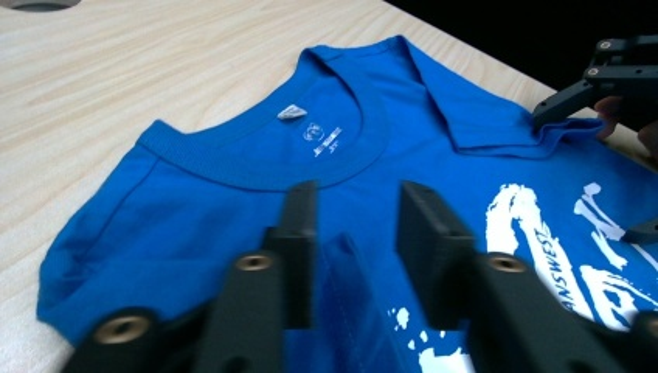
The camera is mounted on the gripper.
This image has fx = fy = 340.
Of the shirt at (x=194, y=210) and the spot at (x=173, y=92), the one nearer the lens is the shirt at (x=194, y=210).
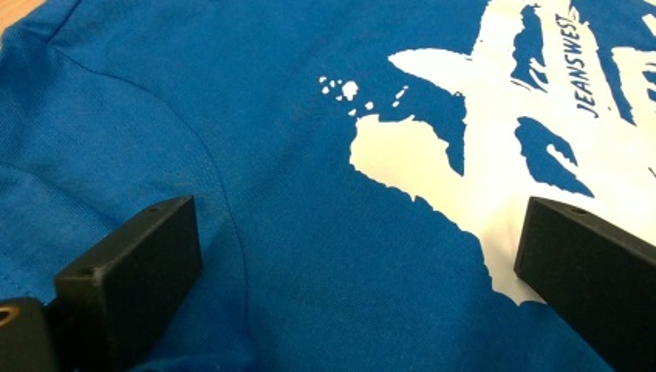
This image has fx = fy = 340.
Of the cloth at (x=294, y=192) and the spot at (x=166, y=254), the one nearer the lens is the spot at (x=166, y=254).
